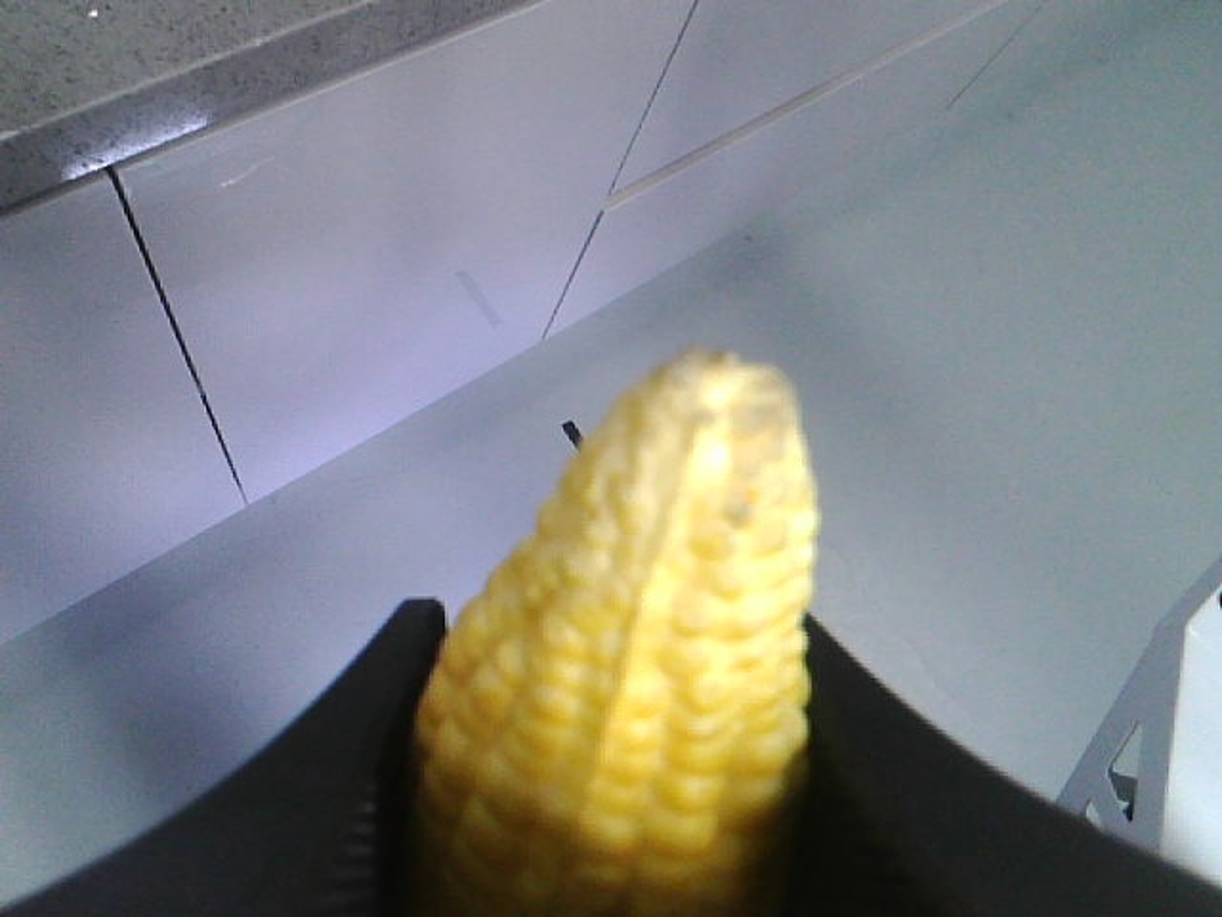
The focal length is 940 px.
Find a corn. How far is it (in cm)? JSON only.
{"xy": [613, 725], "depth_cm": 8.5}
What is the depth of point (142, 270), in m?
0.535
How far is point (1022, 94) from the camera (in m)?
1.761
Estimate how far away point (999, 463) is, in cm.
146.3
